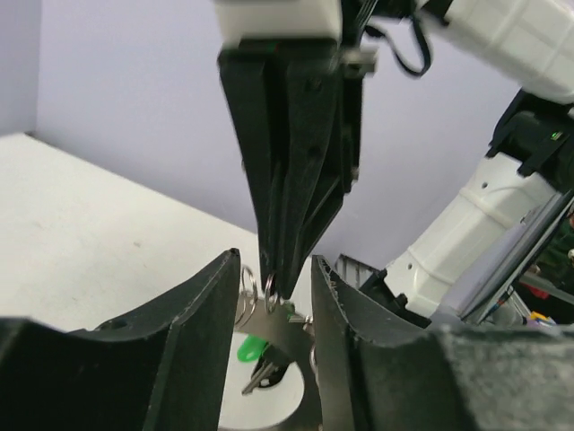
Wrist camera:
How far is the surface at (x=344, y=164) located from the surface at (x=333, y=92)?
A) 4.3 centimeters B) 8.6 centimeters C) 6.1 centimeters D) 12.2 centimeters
C) 6.1 centimeters
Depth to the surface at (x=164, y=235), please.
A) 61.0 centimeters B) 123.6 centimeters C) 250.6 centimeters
A) 61.0 centimeters
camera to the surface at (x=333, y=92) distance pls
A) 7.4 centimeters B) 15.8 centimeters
B) 15.8 centimeters
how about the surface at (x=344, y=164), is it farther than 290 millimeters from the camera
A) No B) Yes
A) No
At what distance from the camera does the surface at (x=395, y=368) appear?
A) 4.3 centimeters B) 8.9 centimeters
A) 4.3 centimeters
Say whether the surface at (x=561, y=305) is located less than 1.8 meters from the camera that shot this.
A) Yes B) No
A) Yes
